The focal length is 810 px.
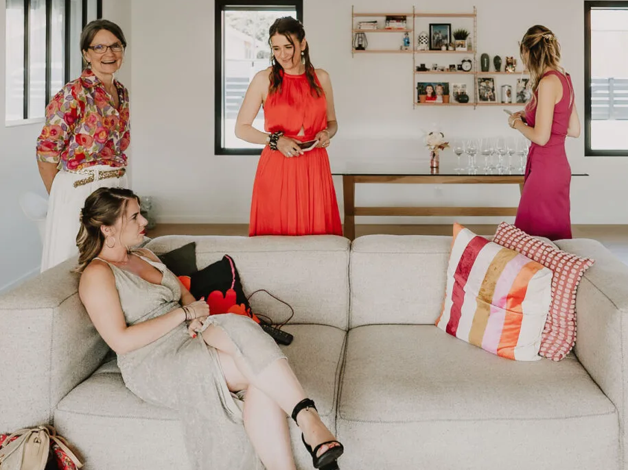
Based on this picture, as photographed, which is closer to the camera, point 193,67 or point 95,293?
point 95,293

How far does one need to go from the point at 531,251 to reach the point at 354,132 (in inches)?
222

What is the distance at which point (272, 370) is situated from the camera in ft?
7.46

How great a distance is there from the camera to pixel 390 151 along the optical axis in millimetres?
8392

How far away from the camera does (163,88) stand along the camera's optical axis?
27.4 feet

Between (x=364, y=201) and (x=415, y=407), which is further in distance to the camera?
(x=364, y=201)

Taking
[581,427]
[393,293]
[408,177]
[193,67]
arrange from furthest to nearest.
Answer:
[193,67], [408,177], [393,293], [581,427]

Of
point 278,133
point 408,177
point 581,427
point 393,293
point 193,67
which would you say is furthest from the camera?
point 193,67

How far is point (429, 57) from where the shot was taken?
8.32 meters

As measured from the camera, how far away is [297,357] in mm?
2696

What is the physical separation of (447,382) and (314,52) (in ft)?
20.8

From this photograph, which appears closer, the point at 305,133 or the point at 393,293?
the point at 393,293

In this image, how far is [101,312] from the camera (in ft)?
7.87

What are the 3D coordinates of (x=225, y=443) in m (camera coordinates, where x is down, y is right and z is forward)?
(0.60, -0.25, 2.33)

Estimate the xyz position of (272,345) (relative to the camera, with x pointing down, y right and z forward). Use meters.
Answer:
(0.32, -0.12, 2.32)

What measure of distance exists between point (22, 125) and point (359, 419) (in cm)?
409

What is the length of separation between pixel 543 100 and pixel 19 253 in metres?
3.67

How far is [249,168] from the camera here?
8.44 m

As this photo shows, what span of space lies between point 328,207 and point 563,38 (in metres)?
5.39

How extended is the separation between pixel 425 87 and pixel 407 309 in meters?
5.61

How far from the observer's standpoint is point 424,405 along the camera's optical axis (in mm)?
2362

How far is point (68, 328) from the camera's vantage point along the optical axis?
245 cm

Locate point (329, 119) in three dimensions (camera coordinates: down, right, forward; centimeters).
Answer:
(-56, 7, 393)
